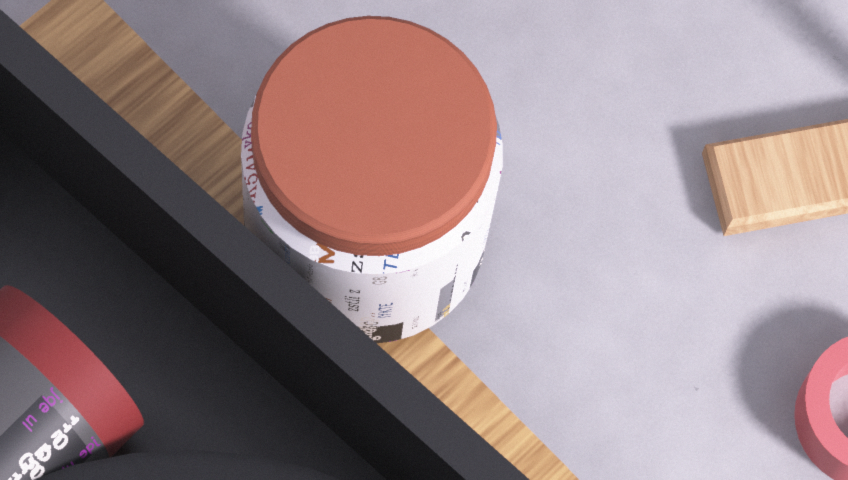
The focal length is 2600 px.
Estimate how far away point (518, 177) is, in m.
0.865
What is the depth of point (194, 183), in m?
0.778
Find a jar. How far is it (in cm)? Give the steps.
Pixel: (374, 170)
Edge pixels: (291, 267), (472, 63)
Span in the image = √((472 − 291)² + (267 − 63)²) = 273 px
Actual span ≈ 8.2 cm
Distance from the camera = focal length × actual span / span in the image = 2600 × 8.2 / 273 = 78.1 cm
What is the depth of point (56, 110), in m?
0.784
